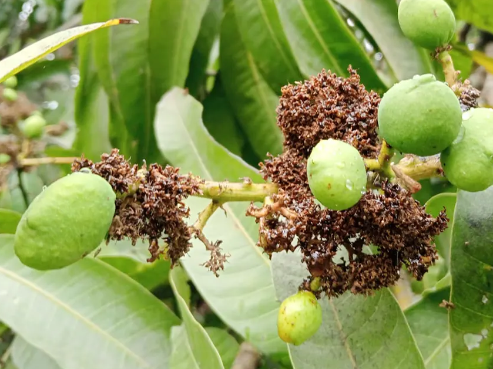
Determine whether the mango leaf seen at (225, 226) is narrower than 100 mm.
yes
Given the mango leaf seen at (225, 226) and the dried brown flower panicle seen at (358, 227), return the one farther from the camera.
the mango leaf
